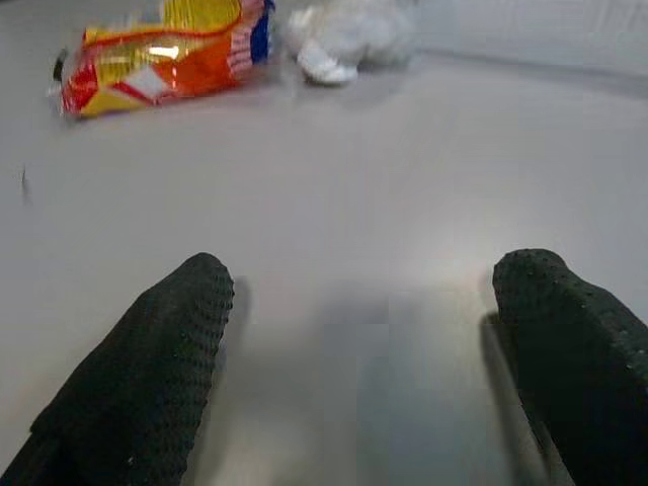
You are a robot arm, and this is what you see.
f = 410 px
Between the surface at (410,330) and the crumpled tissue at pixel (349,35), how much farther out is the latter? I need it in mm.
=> 89 millimeters
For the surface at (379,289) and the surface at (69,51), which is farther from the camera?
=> The surface at (69,51)
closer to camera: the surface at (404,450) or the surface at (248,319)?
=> The surface at (404,450)
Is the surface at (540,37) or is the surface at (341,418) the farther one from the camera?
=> The surface at (540,37)
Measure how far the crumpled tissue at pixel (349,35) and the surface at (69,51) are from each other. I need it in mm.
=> 155 millimeters
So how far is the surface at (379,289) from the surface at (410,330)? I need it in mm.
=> 14 millimeters
